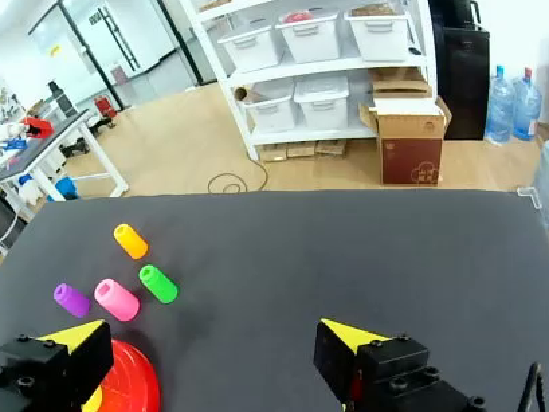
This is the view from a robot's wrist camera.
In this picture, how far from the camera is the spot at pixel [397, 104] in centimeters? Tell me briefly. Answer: Looks like 124 centimeters.
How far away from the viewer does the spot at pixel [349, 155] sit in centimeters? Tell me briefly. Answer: The spot at pixel [349, 155] sits about 173 centimeters away.
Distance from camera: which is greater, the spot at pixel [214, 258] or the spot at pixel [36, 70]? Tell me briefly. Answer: the spot at pixel [36, 70]
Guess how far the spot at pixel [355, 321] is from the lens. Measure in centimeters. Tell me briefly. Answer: That's 26 centimeters.
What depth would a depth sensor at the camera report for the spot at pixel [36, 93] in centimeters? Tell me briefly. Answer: It's roughly 317 centimeters from the lens.
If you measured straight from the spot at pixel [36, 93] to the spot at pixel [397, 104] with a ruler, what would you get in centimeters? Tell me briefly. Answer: roughly 501 centimeters
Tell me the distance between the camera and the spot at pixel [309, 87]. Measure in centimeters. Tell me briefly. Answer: Maybe 161 centimeters.
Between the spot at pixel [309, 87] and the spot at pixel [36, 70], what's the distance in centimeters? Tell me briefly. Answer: Best guess: 469 centimeters.
